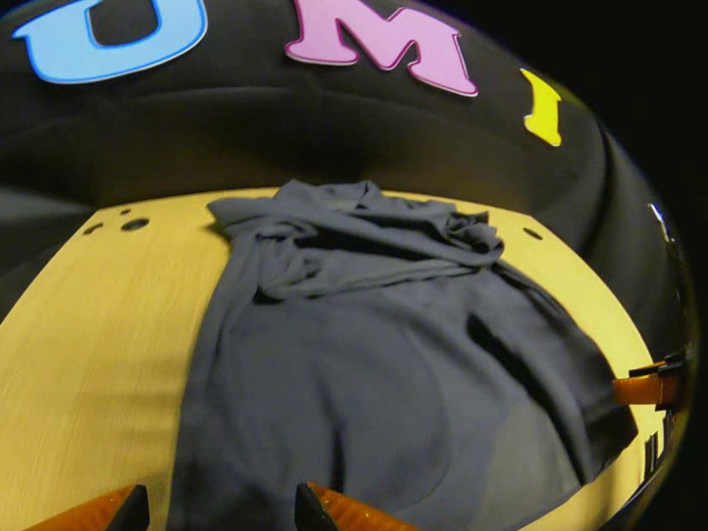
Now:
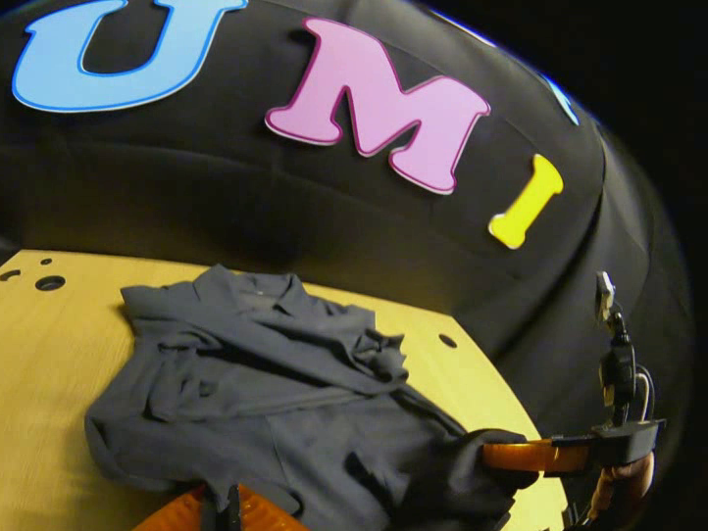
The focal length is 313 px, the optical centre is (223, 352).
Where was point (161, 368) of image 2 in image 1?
[263, 257]
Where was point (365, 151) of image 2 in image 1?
[385, 66]
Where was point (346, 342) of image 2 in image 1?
[436, 223]
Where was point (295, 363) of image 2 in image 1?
[393, 240]
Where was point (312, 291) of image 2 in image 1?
[389, 194]
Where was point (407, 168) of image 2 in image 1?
[429, 76]
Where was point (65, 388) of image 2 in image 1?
[173, 292]
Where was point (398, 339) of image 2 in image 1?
[484, 216]
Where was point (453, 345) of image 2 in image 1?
[538, 237]
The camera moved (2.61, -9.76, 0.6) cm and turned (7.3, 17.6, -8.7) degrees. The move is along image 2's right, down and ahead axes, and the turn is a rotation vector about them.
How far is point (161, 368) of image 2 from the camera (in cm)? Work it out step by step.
Same point in image 1: (263, 257)
Lens distortion: too large to triangulate
Depth by eye: about 34.3 cm
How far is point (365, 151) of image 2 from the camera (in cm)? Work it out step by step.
Same point in image 1: (385, 66)
Lens distortion: too large to triangulate
Depth by eye: about 34.7 cm
